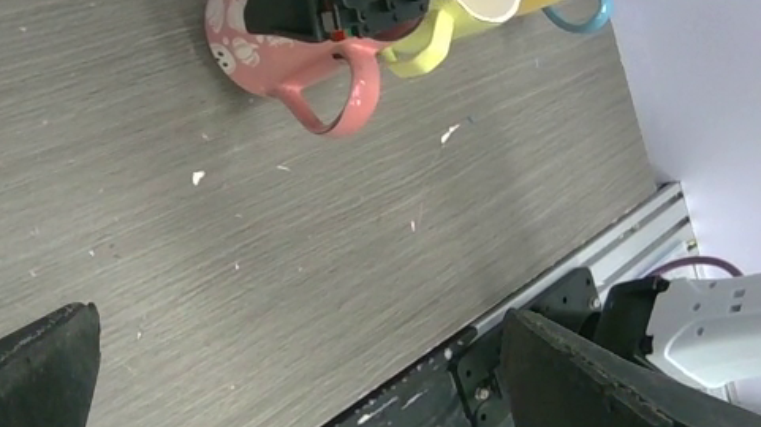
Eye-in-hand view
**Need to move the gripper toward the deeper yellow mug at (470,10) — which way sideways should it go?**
Right

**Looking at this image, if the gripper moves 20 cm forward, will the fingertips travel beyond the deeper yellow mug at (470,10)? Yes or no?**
No

